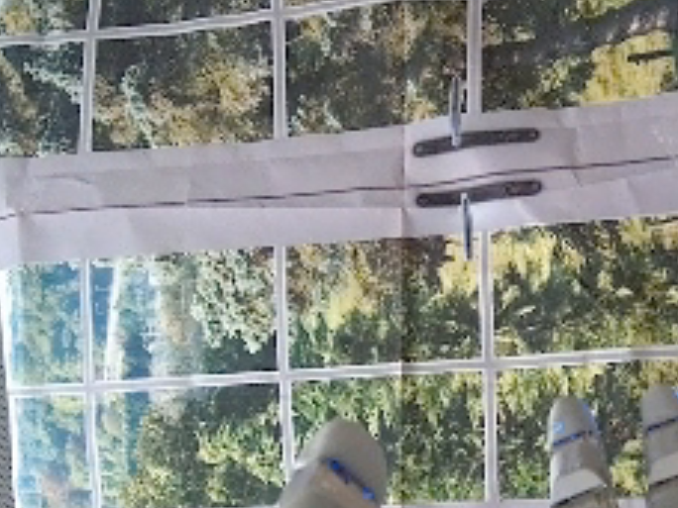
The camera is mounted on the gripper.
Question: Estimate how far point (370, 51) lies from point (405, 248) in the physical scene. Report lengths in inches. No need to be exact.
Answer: 7 in

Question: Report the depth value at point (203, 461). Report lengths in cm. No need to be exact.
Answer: 68 cm

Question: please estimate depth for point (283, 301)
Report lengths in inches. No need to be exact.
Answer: 27 in

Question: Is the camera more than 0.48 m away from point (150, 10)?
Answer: yes

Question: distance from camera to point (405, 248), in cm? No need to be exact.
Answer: 64 cm

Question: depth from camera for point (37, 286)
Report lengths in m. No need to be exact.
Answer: 0.77 m

